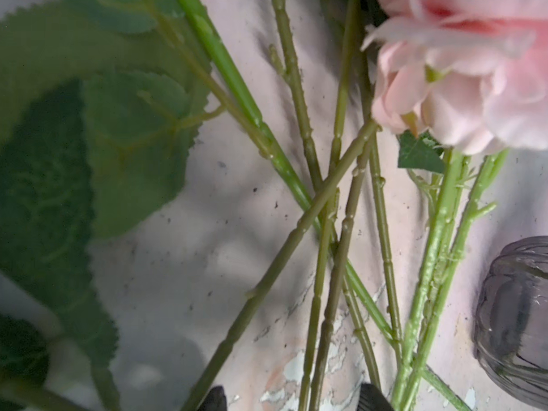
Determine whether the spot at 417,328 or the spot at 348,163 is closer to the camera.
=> The spot at 348,163
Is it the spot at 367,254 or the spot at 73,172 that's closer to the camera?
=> The spot at 73,172
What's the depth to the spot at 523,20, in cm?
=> 6.0 cm
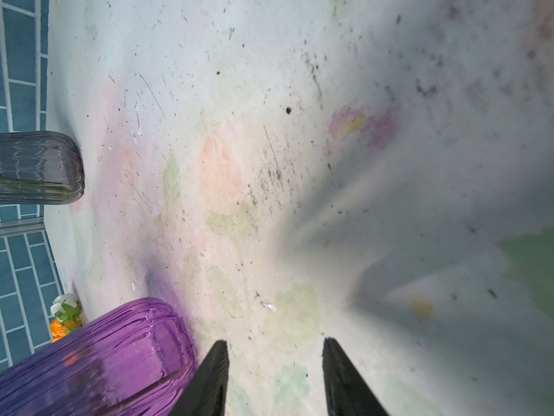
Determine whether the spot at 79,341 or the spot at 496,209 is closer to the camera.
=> The spot at 496,209
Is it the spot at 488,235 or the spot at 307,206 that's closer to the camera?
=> The spot at 488,235
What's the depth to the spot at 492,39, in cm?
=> 7.2 cm
